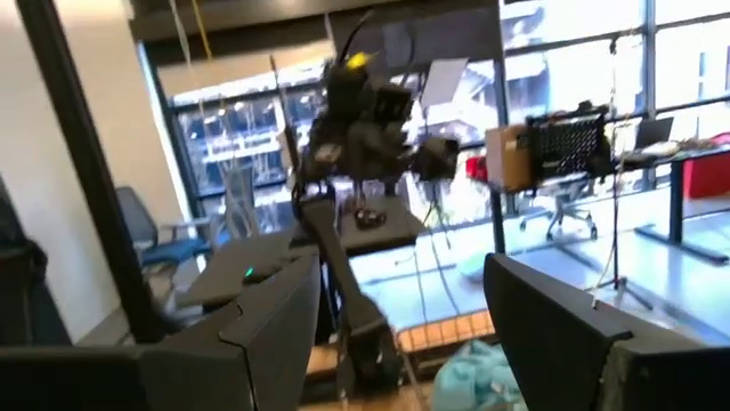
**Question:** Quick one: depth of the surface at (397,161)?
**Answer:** Around 0.363 m

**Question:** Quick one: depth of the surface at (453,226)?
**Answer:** Around 3.766 m

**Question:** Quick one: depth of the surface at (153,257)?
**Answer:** Around 2.941 m

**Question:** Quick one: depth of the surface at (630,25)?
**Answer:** Around 3.576 m

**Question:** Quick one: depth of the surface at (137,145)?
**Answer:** Around 3.266 m

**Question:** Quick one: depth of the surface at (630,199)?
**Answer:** Around 3.729 m

